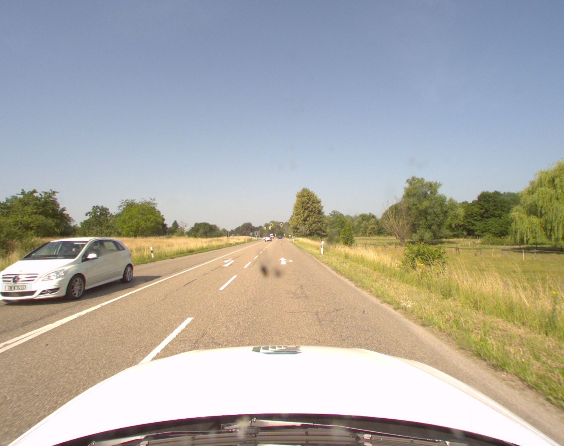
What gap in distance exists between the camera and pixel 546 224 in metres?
44.2

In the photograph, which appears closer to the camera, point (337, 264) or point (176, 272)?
point (176, 272)

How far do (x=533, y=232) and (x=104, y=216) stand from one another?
8828 centimetres

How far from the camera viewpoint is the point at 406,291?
7303mm

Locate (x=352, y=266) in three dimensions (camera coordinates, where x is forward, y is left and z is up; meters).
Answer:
(13.57, -3.18, -1.97)

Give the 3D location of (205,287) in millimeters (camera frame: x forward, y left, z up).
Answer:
(8581, 2290, -1896)

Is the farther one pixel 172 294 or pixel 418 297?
pixel 172 294

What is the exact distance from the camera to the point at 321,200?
262ft

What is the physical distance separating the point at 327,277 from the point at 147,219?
178 ft

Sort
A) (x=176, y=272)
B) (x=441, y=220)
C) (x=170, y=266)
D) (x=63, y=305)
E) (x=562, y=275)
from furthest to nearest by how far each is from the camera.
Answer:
(x=441, y=220), (x=562, y=275), (x=170, y=266), (x=176, y=272), (x=63, y=305)

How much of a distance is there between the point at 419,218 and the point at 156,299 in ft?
253

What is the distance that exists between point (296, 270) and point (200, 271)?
427 centimetres

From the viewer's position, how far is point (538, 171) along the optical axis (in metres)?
46.2

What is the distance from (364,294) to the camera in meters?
7.57

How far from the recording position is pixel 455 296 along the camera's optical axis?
7292mm

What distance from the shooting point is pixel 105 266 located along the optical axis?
28.0 feet

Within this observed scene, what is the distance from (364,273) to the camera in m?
11.2

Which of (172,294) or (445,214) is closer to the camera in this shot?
(172,294)

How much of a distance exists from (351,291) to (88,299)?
22.1 feet

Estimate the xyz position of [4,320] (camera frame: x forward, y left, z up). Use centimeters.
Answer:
(538, 531, -183)

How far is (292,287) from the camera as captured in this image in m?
8.59

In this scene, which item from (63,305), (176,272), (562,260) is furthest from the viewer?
(562,260)

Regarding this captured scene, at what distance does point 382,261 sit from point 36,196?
175ft
